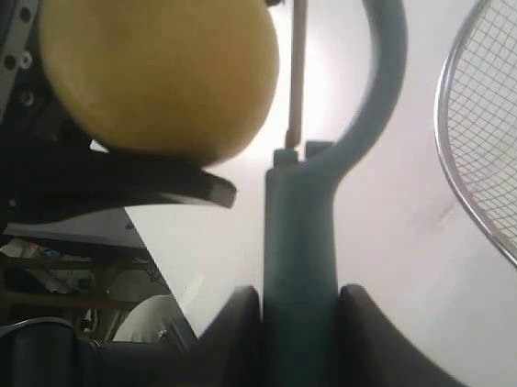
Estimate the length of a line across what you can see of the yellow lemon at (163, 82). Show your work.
Physical size: about 5.3 cm
Endpoints: (50, 82), (275, 82)
Size in pixels = 275 - 50 = 225 px
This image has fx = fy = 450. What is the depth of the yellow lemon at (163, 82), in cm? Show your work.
Depth = focal length * physical size / size in pixels = 450 * 5.3 / 225 = 10.6 cm
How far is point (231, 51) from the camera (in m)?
0.105
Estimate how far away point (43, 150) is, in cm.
11.5
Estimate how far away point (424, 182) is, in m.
0.324
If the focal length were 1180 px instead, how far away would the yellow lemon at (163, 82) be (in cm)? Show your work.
Depth = focal length * physical size / size in pixels = 1180 * 5.3 / 225 = 27.8 cm
